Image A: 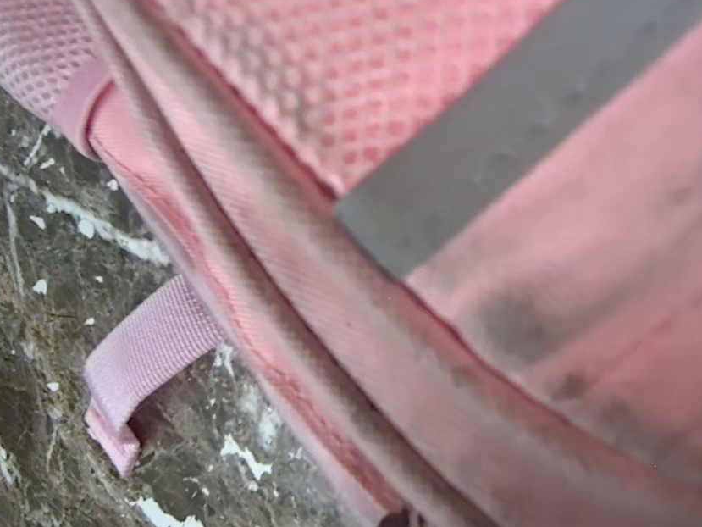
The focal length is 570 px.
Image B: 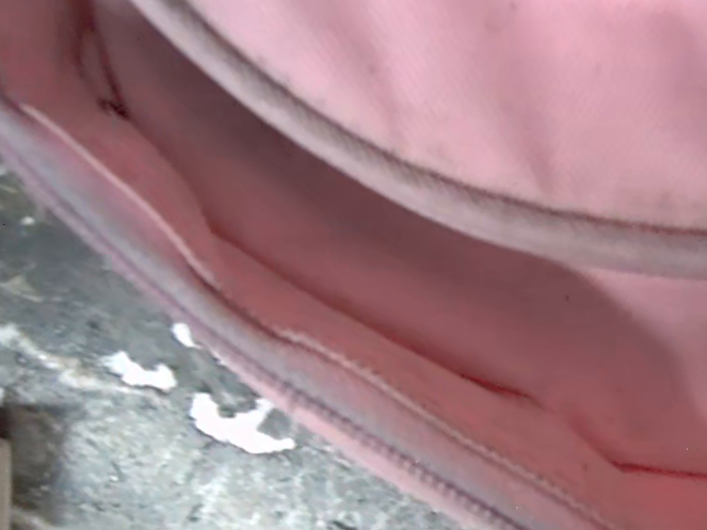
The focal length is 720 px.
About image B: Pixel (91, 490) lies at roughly 16.4 cm from the camera.
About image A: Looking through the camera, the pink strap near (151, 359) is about 19.6 cm away.
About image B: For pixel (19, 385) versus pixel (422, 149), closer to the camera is pixel (422, 149).
